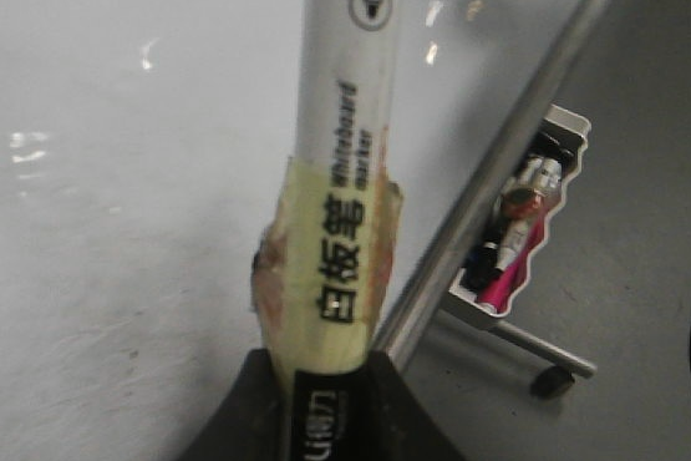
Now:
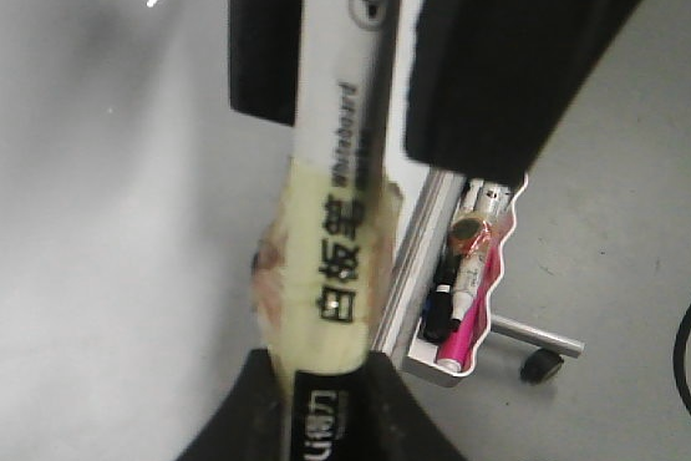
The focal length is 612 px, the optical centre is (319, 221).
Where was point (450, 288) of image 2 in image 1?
[496, 245]
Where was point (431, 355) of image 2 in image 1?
[471, 298]
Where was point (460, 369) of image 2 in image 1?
[496, 311]
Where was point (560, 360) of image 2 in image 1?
[572, 379]
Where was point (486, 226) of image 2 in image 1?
[538, 195]
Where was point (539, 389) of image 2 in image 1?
[547, 404]
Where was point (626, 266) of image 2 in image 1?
[649, 304]
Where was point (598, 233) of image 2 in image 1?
[625, 269]
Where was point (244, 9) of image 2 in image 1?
out of view
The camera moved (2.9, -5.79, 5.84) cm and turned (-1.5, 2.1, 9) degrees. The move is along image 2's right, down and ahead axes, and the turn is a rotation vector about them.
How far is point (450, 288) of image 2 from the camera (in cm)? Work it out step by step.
In image 1: (496, 245)
Lens distortion: small
Corrected for the turn = (496, 245) rotated by (1.5, -2.1, -9) degrees = (472, 203)
Shift in y = 203 − 288 = -85 px
Pixels from centre = 203 − 221 = -18 px
Depth = (focal length × move down − pixels from centre × move ahead) ÷ shift = (612 × (-5.79) − (-18) × 5.84) ÷ (-85) = (-3543.48 − (-105.12)) ÷ (-85) = -3438.36 ÷ (-85) = 40.5 cm
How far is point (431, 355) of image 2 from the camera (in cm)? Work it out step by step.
In image 1: (471, 298)
Lens distortion: small
Corrected for the turn = (471, 298) rotated by (1.5, -2.1, -9) degrees = (456, 259)
Shift in y = 259 − 355 = -96 px
Pixels from centre = 259 − 221 = 38 px
Depth = (focal length × move down − pixels from centre × move ahead) ÷ shift = (612 × (-5.79) − 38 × 5.84) ÷ (-96) = (-3543.48 − 221.92) ÷ (-96) = -3765.4 ÷ (-96) = 39.2 cm
